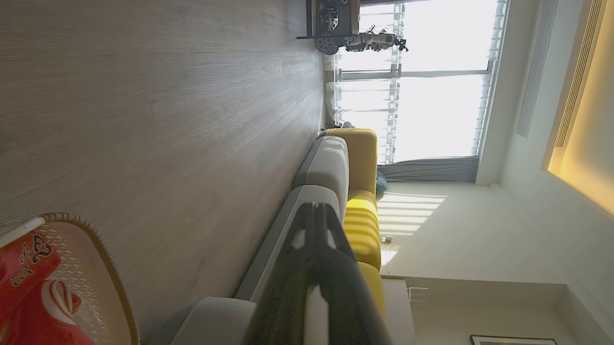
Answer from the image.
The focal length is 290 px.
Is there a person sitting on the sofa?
No, nobody is sitting on the sofa.

Need to know if the surface at <570, 344> is further from the camera than the surface at <589, 183>.
no

I need to know if the basket at <108, 262> is closer than 0.3 meters to the camera.
no

The surface at <570, 344> from the basket at <108, 262>, distance? Answer in meters.
3.3

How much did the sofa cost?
Can't tell from the photo.

The surface at <461, 206> and the surface at <379, 258>: which of them is farther from the lens?
surface at <461, 206>

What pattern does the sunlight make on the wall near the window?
The sunlight makes bright stripes on the wall.

